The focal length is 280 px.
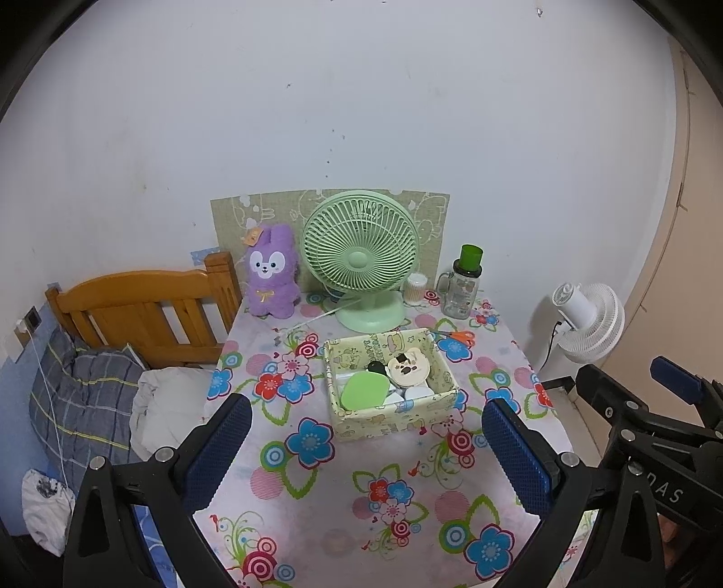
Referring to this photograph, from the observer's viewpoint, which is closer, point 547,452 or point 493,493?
point 547,452

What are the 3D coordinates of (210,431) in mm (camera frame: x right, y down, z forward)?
(-54, 40, 81)

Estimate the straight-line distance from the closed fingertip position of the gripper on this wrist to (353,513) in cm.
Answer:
32.9

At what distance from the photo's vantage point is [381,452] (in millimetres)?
418

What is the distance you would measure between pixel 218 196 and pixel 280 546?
0.72 metres

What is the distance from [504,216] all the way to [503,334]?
32.8 cm

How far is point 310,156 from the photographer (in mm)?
542

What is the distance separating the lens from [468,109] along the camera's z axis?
483mm

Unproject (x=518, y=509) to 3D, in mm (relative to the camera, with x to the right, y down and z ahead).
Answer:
(251, 314, 319)

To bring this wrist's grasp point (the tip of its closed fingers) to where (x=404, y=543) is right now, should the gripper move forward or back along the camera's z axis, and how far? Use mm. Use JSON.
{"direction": "forward", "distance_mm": 166}

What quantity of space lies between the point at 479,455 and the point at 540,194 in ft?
2.31

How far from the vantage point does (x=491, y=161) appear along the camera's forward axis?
570 mm

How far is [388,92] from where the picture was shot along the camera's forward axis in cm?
45.8

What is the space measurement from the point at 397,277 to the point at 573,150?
68.4 cm

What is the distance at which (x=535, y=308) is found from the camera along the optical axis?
90.5cm

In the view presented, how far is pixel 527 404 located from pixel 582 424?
1.20 metres

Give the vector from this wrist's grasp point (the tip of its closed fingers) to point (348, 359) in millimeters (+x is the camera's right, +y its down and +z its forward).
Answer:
(-31, 45, 380)

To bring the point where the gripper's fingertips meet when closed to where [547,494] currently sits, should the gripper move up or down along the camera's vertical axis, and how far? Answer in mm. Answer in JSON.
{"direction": "down", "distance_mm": 17}

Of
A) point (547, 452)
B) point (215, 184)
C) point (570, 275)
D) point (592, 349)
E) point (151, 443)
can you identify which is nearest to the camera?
point (547, 452)

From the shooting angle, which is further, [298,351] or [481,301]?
[481,301]

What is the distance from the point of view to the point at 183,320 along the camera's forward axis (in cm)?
74.1

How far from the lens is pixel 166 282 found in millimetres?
645

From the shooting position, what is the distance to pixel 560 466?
0.197ft

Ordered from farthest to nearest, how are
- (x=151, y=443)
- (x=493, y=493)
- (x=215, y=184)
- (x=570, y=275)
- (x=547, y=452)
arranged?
1. (x=570, y=275)
2. (x=215, y=184)
3. (x=151, y=443)
4. (x=493, y=493)
5. (x=547, y=452)

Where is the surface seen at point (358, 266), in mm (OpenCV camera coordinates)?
(-12, -88, 487)

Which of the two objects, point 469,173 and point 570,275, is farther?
point 570,275

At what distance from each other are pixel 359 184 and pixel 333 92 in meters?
0.23
